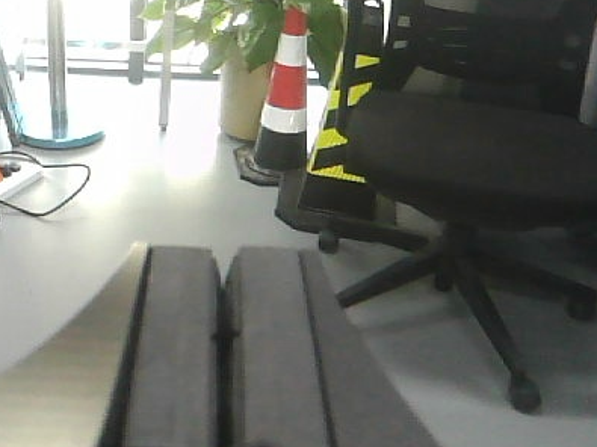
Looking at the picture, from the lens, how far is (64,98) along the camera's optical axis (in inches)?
89.33

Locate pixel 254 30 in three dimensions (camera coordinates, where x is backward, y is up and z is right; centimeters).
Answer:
(-208.6, 54.8, -12.0)

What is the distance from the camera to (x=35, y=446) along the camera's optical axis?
0.07 meters

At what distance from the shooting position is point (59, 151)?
223.3cm

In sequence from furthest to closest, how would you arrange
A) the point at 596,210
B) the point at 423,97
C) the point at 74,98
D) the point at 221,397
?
the point at 74,98 > the point at 423,97 > the point at 596,210 > the point at 221,397

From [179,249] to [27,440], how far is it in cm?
4.6

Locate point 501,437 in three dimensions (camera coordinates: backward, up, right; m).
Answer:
(-1.398, -0.362, 0.342)

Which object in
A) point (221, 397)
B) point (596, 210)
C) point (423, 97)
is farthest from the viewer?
point (423, 97)

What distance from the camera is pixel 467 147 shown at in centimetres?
138.2

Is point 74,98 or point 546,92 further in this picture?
point 74,98

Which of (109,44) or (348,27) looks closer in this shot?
(348,27)

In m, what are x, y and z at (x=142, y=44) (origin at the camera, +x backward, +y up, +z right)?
(-2.668, 0.659, -0.569)

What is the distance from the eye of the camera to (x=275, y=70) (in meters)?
2.11

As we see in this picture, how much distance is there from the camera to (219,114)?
2426mm

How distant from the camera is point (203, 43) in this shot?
2.38 m

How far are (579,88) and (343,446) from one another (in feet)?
5.56

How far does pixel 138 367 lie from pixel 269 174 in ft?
6.90

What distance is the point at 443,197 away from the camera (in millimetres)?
1293

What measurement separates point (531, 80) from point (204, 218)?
2.789 ft

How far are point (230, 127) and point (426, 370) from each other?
3.745ft

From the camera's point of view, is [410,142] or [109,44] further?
[109,44]

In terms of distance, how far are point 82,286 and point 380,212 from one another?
2.562ft

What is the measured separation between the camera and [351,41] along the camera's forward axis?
148.4cm
